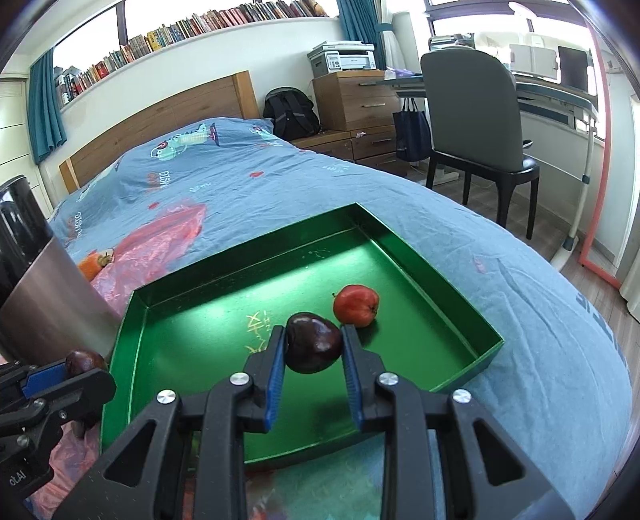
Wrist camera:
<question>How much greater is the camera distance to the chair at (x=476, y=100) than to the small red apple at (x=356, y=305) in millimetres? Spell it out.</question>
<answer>three hundred seventy-three millimetres</answer>
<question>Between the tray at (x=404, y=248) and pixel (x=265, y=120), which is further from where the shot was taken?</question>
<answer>pixel (x=265, y=120)</answer>
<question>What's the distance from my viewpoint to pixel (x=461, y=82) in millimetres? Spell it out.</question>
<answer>five hundred forty-eight millimetres</answer>
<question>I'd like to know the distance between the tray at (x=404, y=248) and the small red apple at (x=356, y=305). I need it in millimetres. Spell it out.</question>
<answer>seventy-five millimetres</answer>
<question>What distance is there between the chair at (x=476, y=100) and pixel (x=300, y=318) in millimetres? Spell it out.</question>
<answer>nine hundred twenty-five millimetres</answer>
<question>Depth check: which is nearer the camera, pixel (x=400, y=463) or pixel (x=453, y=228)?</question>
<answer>pixel (x=400, y=463)</answer>
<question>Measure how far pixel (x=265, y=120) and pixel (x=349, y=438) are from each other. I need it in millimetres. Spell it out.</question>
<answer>one thousand six hundred forty-seven millimetres</answer>
